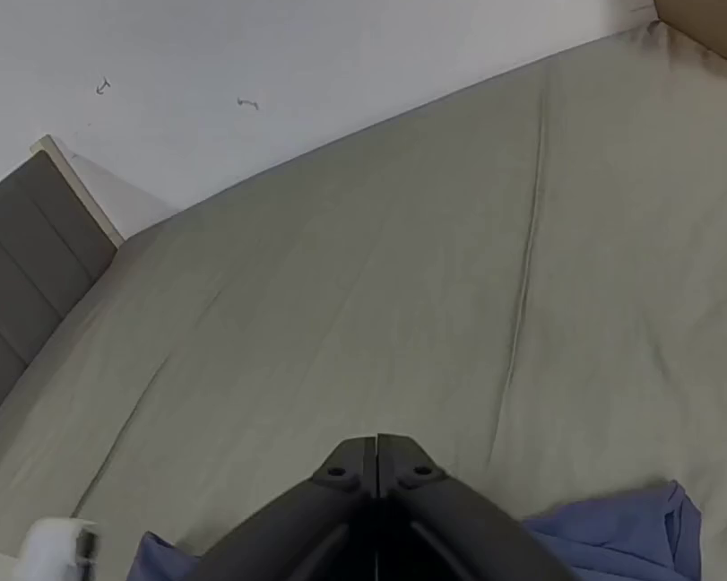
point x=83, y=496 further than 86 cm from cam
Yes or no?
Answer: No
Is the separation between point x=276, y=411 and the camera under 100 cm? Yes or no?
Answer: Yes
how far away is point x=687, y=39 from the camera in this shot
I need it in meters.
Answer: It's about 0.713 m away.
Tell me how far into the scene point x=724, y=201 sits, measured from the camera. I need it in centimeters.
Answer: Around 41.7 cm.
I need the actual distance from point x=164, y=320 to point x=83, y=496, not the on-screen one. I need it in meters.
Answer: ~0.337 m
